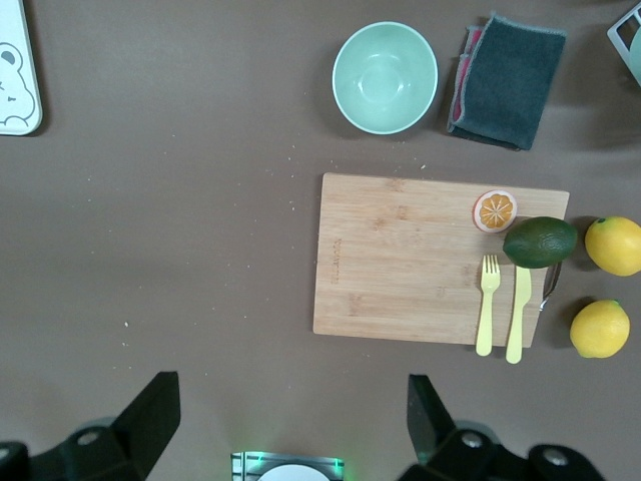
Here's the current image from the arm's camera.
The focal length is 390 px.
Measured across, the green bowl at <386, 72> comes to 11.8 cm.
The distance from the camera to the green bowl at <386, 72> is 47.3 cm.
